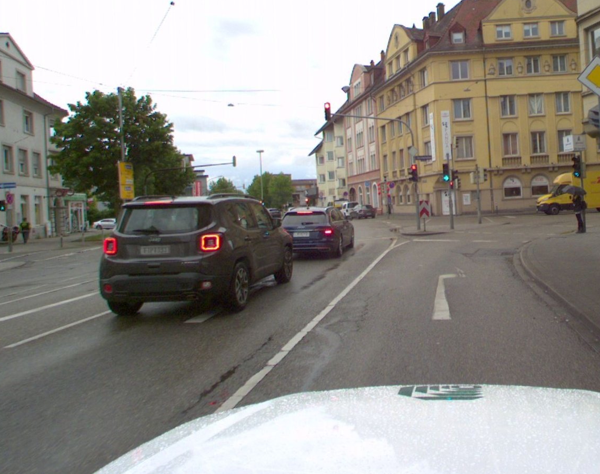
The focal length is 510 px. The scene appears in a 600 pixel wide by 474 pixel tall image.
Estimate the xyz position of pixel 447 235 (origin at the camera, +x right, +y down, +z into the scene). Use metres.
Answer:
(5.81, -0.01, 19.24)

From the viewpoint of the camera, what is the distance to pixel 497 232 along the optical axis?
1928 cm

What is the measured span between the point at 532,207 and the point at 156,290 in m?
38.2

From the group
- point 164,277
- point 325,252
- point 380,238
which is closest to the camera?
point 164,277

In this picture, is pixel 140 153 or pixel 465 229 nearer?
pixel 465 229

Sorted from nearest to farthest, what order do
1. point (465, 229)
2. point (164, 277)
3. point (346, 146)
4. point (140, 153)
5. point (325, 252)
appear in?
point (164, 277) → point (325, 252) → point (465, 229) → point (140, 153) → point (346, 146)

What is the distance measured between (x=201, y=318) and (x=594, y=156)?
39.8m

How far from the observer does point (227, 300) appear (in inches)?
342

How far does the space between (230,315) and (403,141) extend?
43.8 m

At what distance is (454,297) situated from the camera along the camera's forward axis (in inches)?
289

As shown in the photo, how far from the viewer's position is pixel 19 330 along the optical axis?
7.70 m

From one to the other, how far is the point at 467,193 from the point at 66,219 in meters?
42.4

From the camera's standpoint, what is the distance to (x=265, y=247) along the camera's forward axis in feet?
29.4

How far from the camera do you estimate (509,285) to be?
7982 mm

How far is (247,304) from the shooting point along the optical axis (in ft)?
25.9

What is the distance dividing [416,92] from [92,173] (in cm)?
2618

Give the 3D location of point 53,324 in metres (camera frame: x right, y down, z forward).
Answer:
(-3.02, 1.08, 7.88)

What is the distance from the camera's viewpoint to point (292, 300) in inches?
323

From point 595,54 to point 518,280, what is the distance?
158 inches

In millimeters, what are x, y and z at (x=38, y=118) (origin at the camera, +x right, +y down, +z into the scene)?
(-20847, -10078, 49498)

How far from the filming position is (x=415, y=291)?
8124 mm

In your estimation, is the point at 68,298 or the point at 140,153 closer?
the point at 68,298
